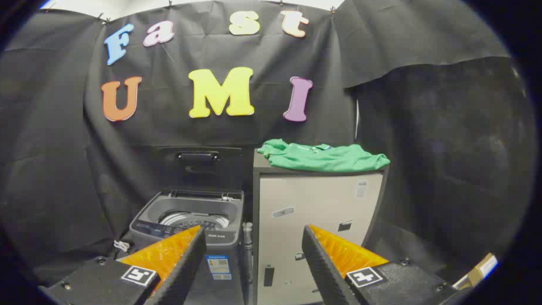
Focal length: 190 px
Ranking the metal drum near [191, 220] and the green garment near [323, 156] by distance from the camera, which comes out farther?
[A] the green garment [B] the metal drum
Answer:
[B]
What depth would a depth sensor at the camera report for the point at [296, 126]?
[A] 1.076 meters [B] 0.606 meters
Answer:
[A]
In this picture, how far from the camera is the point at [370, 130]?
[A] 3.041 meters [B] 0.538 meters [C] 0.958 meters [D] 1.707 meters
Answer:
[C]
